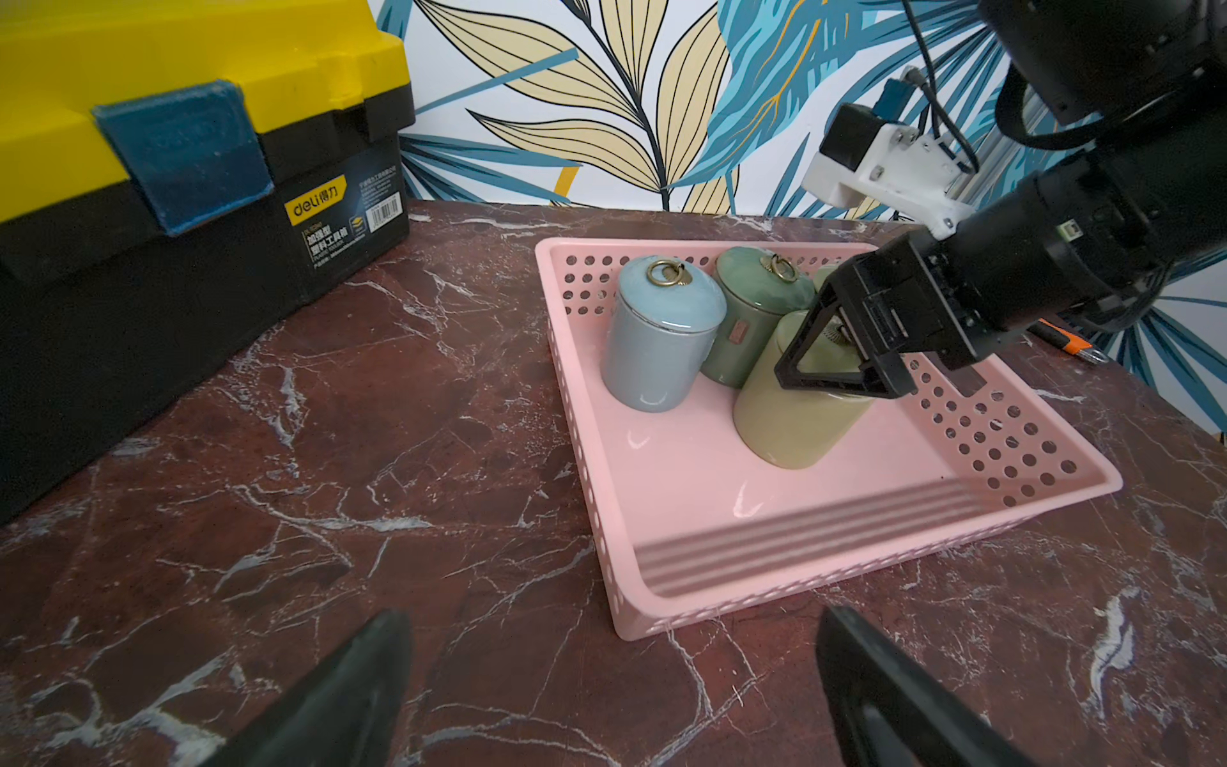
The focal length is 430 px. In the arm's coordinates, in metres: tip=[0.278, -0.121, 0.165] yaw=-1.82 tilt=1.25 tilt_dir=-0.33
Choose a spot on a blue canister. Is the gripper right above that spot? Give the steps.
Blue canister: pixel (656, 346)
Spot straight below the gripper: (543, 736)
Gap right in the picture ≈ 0.050 m
Gap up in the picture ≈ 0.190 m
Picture right, in the arm's axes = (cos(yaw), sin(yaw)) = (cos(-1.82), sin(-1.82)) = (-0.247, -0.969)
Picture up, in the arm's axes = (-sin(yaw), cos(yaw)) = (0.969, -0.247)
Move = gap right × picture right + gap up × picture up = 0.050 × (-0.247, -0.969) + 0.190 × (0.969, -0.247) = (0.172, -0.095) m
Goal = tip + move = (0.278, -0.121) + (0.172, -0.095) = (0.450, -0.216) m
Length of the move = √(0.172² + (-0.095)²) = 0.196 m
Lined up (within 0.02 m)? 0.196 ≥ 0.02, so no
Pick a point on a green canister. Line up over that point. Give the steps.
Green canister: pixel (751, 313)
Spot straight below the gripper: (543, 736)
Gap right in the picture ≈ 0.123 m
Gap up in the picture ≈ 0.229 m
Picture right, in the arm's axes = (cos(yaw), sin(yaw)) = (cos(-1.82), sin(-1.82)) = (-0.247, -0.969)
Picture up, in the arm's axes = (-sin(yaw), cos(yaw)) = (0.969, -0.247)
Move = gap right × picture right + gap up × picture up = 0.123 × (-0.247, -0.969) + 0.229 × (0.969, -0.247) = (0.192, -0.176) m
Goal = tip + move = (0.278, -0.121) + (0.192, -0.176) = (0.470, -0.297) m
Length of the move = √(0.192² + (-0.176)²) = 0.260 m
Lined up before moving (within 0.02 m)? 0.260 ≥ 0.02, so no
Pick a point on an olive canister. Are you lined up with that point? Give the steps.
Olive canister: pixel (790, 418)
Spot straight below the gripper: (543, 736)
Gap right in the picture ≈ 0.150 m
Gap up in the picture ≈ 0.163 m
Picture right, in the arm's axes = (cos(yaw), sin(yaw)) = (cos(-1.82), sin(-1.82)) = (-0.247, -0.969)
Picture up, in the arm's axes = (-sin(yaw), cos(yaw)) = (0.969, -0.247)
Move = gap right × picture right + gap up × picture up = 0.150 × (-0.247, -0.969) + 0.163 × (0.969, -0.247) = (0.121, -0.186) m
Goal = tip + move = (0.278, -0.121) + (0.121, -0.186) = (0.399, -0.307) m
Length of the move = √(0.121² + (-0.186)²) = 0.222 m
Lined up (within 0.02 m)? 0.222 ≥ 0.02, so no
